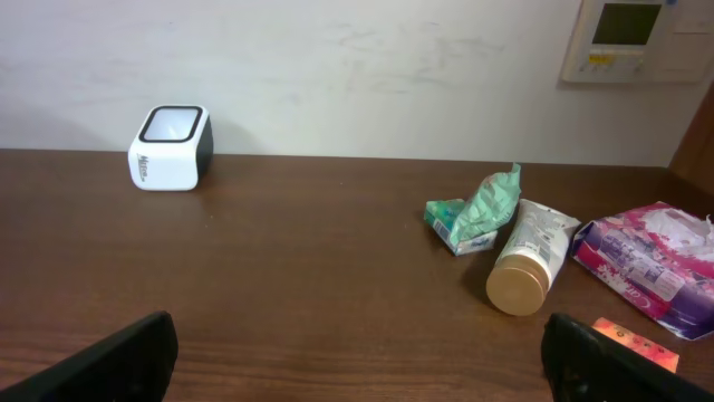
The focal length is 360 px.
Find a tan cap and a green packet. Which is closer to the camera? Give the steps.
Tan cap: at (517, 284), depth: about 31.2 cm
Green packet: at (464, 221), depth: about 37.6 cm
Comparison: 31.2 < 37.6
Closer to the camera: tan cap
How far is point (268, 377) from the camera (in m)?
0.267
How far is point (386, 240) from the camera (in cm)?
42.3
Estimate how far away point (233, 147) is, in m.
0.627
